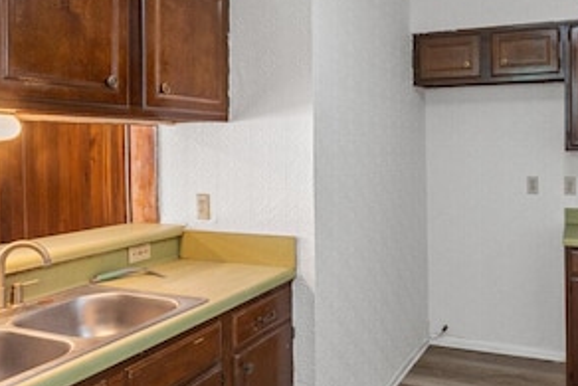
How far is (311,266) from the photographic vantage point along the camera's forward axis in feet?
7.53

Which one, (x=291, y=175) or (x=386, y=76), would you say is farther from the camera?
(x=386, y=76)

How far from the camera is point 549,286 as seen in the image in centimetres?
334

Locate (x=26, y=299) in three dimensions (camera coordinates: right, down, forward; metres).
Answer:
(-0.85, 0.35, 1.97)

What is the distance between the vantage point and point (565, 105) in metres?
2.95

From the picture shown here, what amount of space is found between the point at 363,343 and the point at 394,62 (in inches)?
64.3

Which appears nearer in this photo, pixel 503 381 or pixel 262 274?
pixel 262 274

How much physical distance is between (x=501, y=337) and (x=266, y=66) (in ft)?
8.16

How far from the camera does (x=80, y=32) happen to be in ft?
5.96

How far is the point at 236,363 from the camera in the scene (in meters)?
2.02

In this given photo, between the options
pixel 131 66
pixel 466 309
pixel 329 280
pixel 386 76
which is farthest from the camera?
pixel 466 309

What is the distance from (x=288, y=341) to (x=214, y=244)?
0.54m

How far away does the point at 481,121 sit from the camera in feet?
11.4

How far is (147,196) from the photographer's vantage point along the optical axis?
8.86 feet

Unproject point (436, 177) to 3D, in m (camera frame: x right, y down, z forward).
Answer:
(1.07, -0.12, 3.67)

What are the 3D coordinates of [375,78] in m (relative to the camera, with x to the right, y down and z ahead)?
(0.49, -0.63, 2.85)

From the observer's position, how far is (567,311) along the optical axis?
2750mm

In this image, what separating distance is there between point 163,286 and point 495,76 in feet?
7.52

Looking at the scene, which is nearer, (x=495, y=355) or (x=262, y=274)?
(x=262, y=274)

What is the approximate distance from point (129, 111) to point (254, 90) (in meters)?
0.59

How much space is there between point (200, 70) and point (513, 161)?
2.18 m

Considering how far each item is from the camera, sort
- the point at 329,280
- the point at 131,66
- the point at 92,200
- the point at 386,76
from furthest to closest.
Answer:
1. the point at 92,200
2. the point at 386,76
3. the point at 329,280
4. the point at 131,66

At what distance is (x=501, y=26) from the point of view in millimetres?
3119
